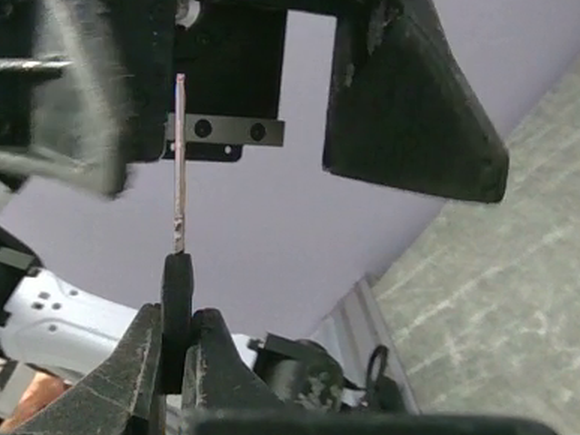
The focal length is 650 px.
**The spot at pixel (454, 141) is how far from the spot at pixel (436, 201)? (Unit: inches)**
23.8 in

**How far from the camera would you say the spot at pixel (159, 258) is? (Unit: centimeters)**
75.8 cm

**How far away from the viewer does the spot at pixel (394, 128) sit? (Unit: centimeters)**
18.3 cm

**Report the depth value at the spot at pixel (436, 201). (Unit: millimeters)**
757 mm

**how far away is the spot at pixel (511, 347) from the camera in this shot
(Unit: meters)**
0.511 m

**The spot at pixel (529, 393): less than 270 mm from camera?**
No

